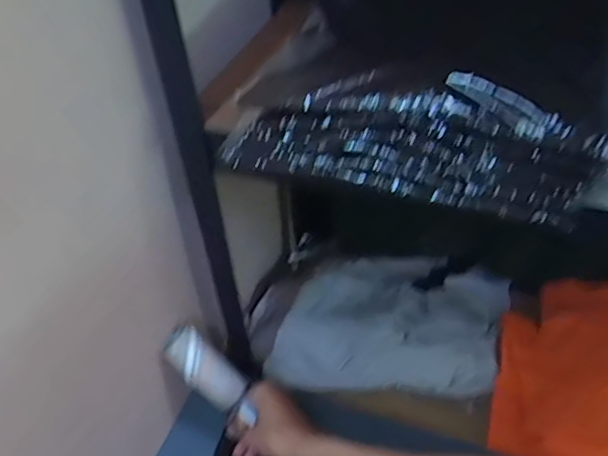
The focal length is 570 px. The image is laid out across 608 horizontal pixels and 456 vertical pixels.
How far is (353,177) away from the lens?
0.441 meters

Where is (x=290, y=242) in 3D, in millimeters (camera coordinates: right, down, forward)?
(-25, 26, 1038)

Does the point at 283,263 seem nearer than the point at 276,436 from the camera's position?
No

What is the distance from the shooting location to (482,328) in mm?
833

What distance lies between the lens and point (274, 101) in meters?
0.429

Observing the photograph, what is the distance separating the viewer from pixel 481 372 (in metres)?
0.819

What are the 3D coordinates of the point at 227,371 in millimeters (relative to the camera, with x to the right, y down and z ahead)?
(-90, 170, 664)

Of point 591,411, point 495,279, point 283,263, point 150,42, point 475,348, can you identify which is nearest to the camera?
point 150,42

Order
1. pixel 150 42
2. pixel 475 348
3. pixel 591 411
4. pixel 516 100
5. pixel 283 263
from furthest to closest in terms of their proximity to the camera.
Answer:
pixel 283 263 > pixel 475 348 > pixel 591 411 > pixel 150 42 > pixel 516 100

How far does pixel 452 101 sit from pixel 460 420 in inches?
22.32

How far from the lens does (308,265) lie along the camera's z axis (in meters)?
1.051

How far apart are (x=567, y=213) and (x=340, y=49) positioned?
222 millimetres

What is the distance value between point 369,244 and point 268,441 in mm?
444

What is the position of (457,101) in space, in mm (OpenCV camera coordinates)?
(102, -85, 385)

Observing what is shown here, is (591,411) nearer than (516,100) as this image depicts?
No

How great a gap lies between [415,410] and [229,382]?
0.292 m

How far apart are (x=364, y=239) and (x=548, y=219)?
59.6cm

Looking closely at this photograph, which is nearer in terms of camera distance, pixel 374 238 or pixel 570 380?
pixel 570 380

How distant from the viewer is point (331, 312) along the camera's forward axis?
891 millimetres

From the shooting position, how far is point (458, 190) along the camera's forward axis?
41.7 centimetres

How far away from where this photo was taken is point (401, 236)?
38.15 inches

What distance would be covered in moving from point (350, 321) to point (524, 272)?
1.020 ft

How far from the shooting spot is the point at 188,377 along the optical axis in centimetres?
66.6
